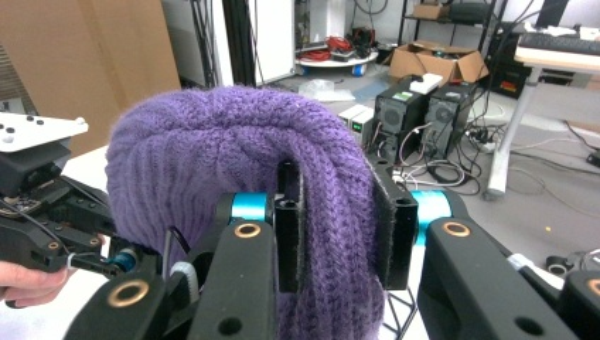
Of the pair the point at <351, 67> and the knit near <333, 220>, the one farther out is the point at <351, 67>.
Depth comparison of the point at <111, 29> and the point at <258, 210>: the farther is the point at <111, 29>.
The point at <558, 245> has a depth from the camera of 3.8 ft.
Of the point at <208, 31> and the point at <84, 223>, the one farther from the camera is the point at <208, 31>.
